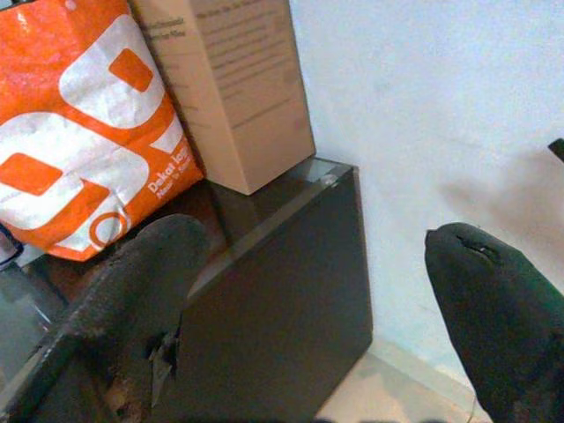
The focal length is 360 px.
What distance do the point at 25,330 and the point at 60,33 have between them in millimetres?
386

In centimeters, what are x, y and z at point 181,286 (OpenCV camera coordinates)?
(-2.4, 1.8, 8.4)

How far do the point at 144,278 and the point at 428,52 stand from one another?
0.475 m

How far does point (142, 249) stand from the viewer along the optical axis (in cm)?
7.5

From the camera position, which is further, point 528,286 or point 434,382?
point 434,382

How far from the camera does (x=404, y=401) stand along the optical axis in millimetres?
796

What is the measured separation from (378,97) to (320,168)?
15.3 cm

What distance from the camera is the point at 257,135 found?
0.561m

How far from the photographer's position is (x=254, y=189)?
595 millimetres

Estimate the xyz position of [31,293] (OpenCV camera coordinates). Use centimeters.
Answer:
(-37.8, 12.3, 52.8)

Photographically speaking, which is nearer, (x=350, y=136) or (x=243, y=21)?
(x=243, y=21)

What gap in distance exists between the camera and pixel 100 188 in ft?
1.689

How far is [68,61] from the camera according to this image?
445 mm

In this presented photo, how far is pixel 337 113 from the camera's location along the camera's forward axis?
1.924ft

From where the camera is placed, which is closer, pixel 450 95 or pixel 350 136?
pixel 450 95

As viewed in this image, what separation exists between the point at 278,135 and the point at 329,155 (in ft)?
0.373

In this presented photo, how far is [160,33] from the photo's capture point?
501 mm

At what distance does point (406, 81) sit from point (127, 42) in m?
0.393

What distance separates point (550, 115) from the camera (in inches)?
15.25

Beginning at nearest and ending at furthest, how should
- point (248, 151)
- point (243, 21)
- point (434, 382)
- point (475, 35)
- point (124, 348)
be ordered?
point (124, 348) < point (475, 35) < point (243, 21) < point (248, 151) < point (434, 382)

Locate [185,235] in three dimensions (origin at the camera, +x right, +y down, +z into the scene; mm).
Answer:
(-25, 6, 89)

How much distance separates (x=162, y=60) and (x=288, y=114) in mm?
212

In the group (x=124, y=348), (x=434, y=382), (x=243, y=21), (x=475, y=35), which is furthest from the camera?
(x=434, y=382)
